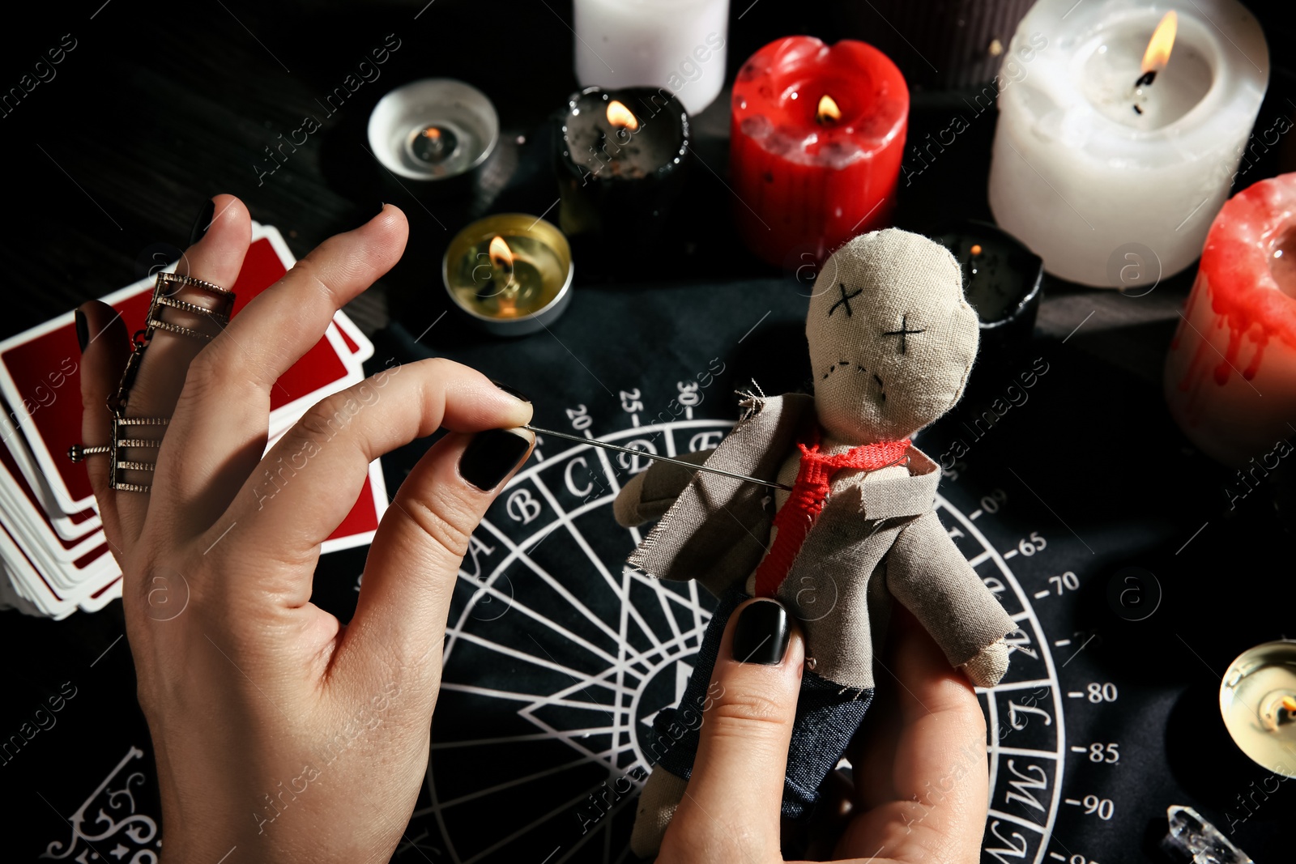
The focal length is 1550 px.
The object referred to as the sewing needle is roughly 0.066 metres long.
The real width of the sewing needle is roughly 0.001 metres.
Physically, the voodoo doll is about 0.162 metres in length.
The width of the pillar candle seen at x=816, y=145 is 0.053 metres.
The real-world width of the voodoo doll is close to 0.095 metres.
